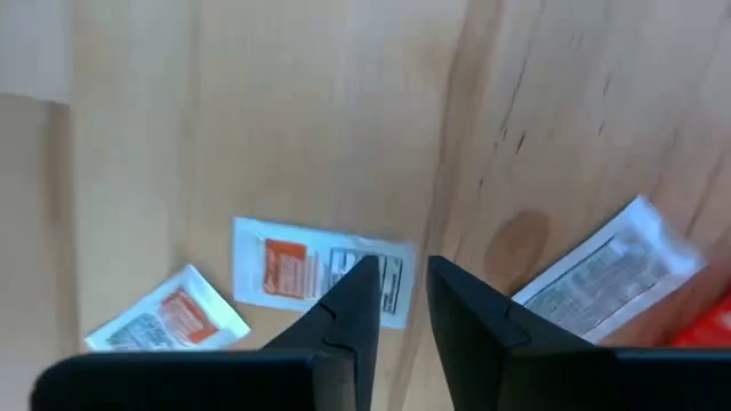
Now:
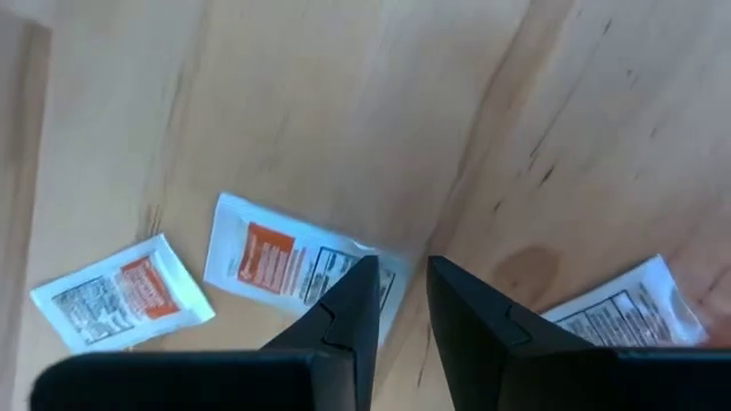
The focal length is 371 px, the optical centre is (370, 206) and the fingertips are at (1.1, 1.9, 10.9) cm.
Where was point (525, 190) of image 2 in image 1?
[503, 162]
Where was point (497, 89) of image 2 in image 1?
[457, 81]
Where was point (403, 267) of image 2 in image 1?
[409, 253]
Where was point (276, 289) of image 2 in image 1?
[300, 294]
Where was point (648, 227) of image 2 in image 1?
[622, 173]
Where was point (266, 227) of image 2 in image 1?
[280, 241]
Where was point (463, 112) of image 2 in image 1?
[432, 106]
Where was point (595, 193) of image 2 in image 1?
[567, 152]
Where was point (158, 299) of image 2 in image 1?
[197, 324]
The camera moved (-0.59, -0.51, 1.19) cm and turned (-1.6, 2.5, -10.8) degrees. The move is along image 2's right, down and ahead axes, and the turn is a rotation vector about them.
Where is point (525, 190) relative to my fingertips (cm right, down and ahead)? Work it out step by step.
In image 1: (503, 162)
Lens distortion: small
Corrected for the turn = (503, 162) rotated by (1.6, -2.5, 10.8) degrees = (492, 176)
Disparity in x = 492 - 525 = -33 px
Pixels from centre = 492 - 370 = 122 px
Depth = (focal length × move right - pixels from centre × move ahead) / disparity = (371 × (-0.59) - 122 × 1.19) / (-33) = (-218.89 - 145.18) / (-33) = -364.07 / (-33) = 11.0 cm
Right of the camera = (x - centre x) × depth / focal length = (525 - 370) × 11.0 / 371 = 4.6 cm
Down from the camera = (y - centre y) × depth / focal length = (190 - 206) × 11.0 / 371 = -0.5 cm
From the fingertips = (right, down, depth) - fingertips = (4.6, -0.5, 11.0) - (1.1, 1.9, 10.9) = (3.5, -2.4, 0.1) cm
Is that point where the fingertips would close? no
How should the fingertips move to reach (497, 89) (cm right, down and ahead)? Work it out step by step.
In image 1: (457, 81)
Lens distortion: small
Corrected for the turn = (457, 81) rotated by (1.6, -2.5, 10.8) degrees = (464, 88)
Disparity in x = 464 - 497 = -33 px
Pixels from centre = 464 - 370 = 94 px
Depth = (focal length × move right - pixels from centre × move ahead) / disparity = (371 × (-0.59) - 94 × 1.19) / (-33) = (-218.89 - 111.86) / (-33) = -330.75 / (-33) = 10.0 cm
Right of the camera = (x - centre x) × depth / focal length = (497 - 370) × 10.0 / 371 = 3.4 cm
Down from the camera = (y - centre y) × depth / focal length = (89 - 206) × 10.0 / 371 = -3.2 cm
From the fingertips = (right, down, depth) - fingertips = (3.4, -3.2, 10.0) - (1.1, 1.9, 10.9) = (2.3, -5.1, -0.9) cm
Is that point where the fingertips would close? no
